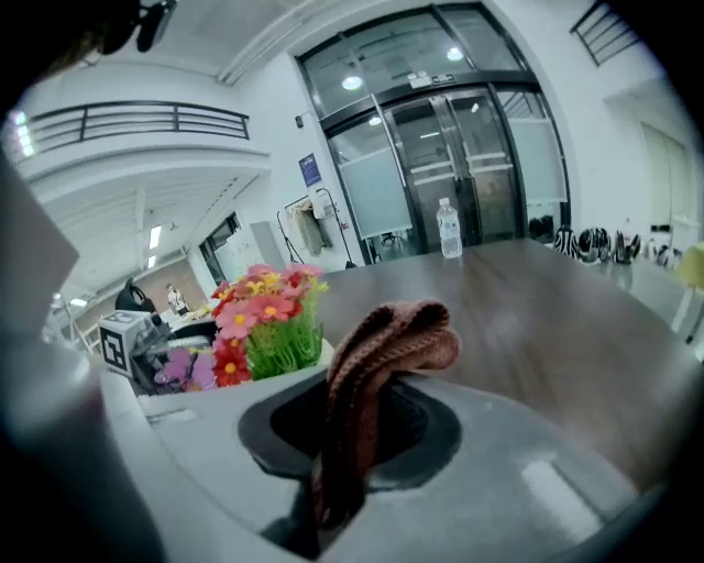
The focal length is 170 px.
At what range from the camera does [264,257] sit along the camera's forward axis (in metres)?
2.68

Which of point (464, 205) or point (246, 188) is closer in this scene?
point (464, 205)

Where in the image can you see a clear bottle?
[449,233]

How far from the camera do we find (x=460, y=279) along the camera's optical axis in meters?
0.37

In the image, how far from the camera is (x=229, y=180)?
94.13 inches

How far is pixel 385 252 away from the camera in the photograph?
2.73 m

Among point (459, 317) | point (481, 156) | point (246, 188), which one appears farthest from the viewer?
point (246, 188)

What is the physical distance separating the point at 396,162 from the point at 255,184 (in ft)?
7.91

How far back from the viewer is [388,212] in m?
2.35

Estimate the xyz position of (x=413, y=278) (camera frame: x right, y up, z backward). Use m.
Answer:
(0.171, 0.012, -0.471)

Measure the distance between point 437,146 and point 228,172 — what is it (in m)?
2.89

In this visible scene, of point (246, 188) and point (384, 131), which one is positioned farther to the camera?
point (246, 188)

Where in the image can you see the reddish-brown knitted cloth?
[378,357]

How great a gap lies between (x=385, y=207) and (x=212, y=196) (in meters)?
3.43

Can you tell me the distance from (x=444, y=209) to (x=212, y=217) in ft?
16.04

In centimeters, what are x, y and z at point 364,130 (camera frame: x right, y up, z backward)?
(14.8, 222.3, -192.2)

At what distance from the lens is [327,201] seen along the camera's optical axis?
2196 mm

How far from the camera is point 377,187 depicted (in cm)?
224.1

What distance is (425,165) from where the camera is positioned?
1881 mm
